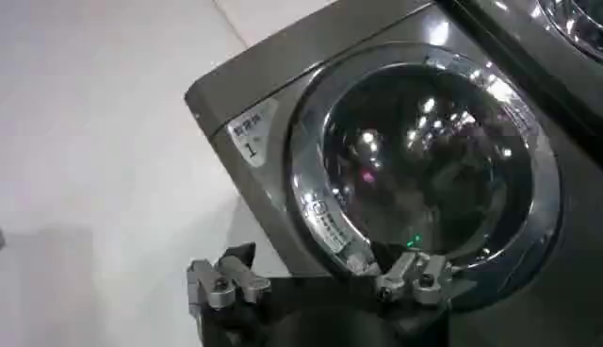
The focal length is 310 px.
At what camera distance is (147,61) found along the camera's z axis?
159.3cm

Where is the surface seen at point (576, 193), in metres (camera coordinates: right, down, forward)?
(0.567, 0.034, 0.639)

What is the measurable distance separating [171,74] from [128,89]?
0.22m

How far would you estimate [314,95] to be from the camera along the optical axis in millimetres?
672

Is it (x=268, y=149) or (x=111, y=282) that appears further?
(x=111, y=282)

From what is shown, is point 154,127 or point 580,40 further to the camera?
point 154,127

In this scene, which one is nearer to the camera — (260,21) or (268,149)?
(268,149)

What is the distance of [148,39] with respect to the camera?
1.64m

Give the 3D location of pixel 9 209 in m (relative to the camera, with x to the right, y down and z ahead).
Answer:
(-1.260, 0.139, 1.332)

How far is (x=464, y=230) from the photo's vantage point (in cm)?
65.6

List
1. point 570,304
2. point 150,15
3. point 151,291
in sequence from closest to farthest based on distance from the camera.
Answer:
point 570,304 → point 151,291 → point 150,15

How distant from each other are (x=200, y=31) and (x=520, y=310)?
177.8cm

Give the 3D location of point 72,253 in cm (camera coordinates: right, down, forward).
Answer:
(-95.9, 31.5, 128.4)

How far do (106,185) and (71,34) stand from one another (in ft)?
2.96

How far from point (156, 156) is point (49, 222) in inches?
20.20

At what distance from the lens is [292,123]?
666mm

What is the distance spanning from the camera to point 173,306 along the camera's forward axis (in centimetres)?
123.1

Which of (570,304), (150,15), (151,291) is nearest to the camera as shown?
(570,304)

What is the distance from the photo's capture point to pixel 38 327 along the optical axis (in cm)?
119.4

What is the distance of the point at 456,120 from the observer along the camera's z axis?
702mm

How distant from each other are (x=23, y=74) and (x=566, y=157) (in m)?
2.20

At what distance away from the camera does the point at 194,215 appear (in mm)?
1349

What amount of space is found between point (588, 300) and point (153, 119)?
1.63 m
